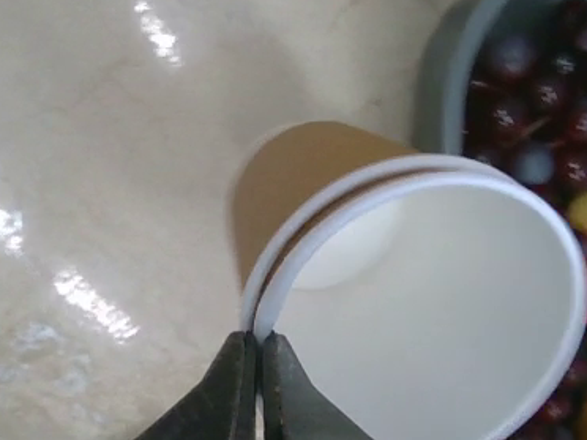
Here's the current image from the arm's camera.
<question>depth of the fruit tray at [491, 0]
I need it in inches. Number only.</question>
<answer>9.1</answer>
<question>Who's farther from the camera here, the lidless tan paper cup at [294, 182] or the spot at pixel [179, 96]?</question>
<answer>spot at pixel [179, 96]</answer>
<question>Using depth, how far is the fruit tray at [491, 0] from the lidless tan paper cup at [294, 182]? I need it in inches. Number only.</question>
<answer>4.8</answer>
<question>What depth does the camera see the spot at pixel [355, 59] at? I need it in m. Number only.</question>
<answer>0.291</answer>
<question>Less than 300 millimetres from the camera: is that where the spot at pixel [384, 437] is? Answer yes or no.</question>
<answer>yes</answer>
